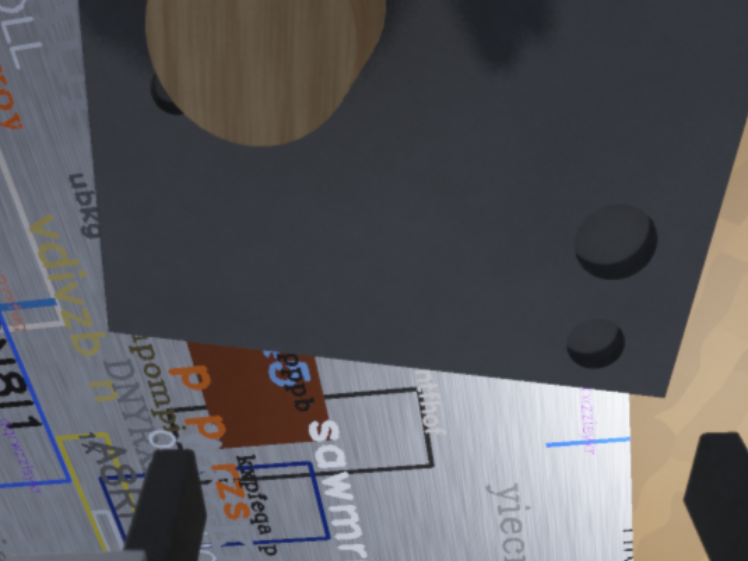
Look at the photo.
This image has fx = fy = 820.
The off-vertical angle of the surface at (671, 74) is 90°.
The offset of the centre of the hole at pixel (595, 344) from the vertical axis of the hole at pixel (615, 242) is 3 centimeters.
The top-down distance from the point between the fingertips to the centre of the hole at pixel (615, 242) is 4 centimeters.
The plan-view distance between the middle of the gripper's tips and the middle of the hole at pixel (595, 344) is 5 centimeters.
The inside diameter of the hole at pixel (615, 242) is 2 centimeters.
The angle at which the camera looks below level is 65°.
